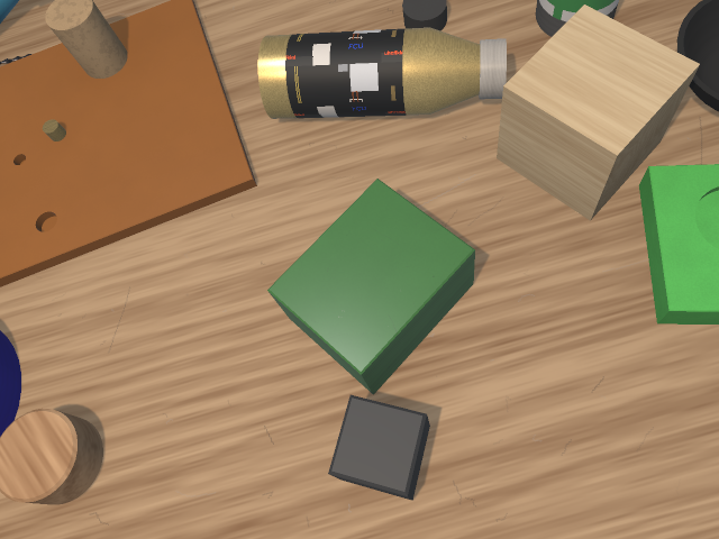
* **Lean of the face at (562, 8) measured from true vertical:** 0°
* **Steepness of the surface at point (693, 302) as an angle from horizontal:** 0°
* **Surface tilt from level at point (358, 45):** 1°
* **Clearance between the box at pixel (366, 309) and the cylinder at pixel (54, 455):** 4 inches
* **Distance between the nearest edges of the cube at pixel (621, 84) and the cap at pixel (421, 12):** 3 inches
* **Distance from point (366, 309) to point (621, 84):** 6 inches
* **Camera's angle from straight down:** 24°
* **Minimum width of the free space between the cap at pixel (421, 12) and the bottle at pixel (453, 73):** 1 inch
